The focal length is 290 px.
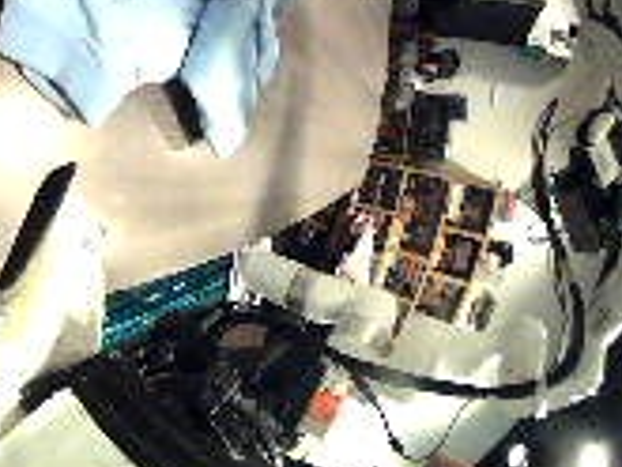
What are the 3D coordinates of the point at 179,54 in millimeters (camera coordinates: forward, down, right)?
(186, -147, -102)

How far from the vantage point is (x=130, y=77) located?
0.433ft

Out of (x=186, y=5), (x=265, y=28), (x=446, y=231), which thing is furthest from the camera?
(x=446, y=231)

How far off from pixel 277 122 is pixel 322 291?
1.030 ft

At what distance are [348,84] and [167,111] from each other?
1.749ft

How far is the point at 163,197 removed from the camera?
257 millimetres

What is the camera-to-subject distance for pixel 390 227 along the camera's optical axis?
2.52 m

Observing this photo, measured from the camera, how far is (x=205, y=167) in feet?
0.97

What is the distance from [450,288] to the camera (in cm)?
249.7

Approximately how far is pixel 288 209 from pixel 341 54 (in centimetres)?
35.6

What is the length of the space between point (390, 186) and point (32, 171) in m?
2.68

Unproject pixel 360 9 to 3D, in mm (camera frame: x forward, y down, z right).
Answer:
(608, -551, 169)

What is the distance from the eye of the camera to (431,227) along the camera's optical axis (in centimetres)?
251.9

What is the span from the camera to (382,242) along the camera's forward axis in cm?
269.8

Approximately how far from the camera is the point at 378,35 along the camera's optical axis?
80.9 cm

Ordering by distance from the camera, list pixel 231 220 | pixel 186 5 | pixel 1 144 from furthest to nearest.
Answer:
1. pixel 231 220
2. pixel 186 5
3. pixel 1 144

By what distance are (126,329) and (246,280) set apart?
268 millimetres

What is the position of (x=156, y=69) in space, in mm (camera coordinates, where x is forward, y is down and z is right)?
(173, -126, -115)

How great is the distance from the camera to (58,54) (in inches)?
3.74

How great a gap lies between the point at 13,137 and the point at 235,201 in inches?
10.95

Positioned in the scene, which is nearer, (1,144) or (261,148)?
(1,144)

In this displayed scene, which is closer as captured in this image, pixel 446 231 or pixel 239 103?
pixel 239 103

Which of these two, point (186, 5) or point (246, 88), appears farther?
point (246, 88)
